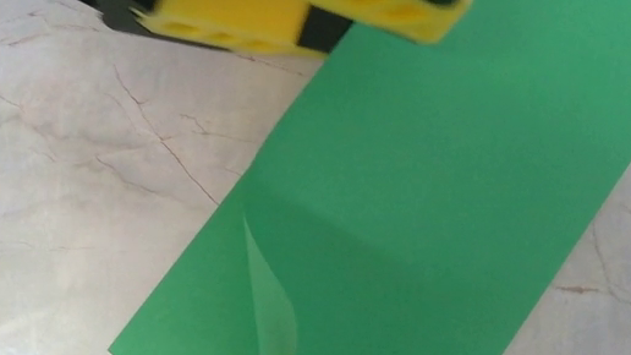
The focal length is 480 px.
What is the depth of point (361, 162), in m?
0.15
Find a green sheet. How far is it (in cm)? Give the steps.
Location: (401, 220)
Endpoints: (295, 103), (543, 289)
Span in the image = sqrt((543 - 295)**2 + (289 - 103)**2) = 310 px
Physical span ~ 9.3 cm
Depth = focal length * physical span / span in the image = 480 * 9.3 / 310 = 14.4 cm
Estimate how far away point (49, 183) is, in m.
0.15
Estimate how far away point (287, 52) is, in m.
0.14
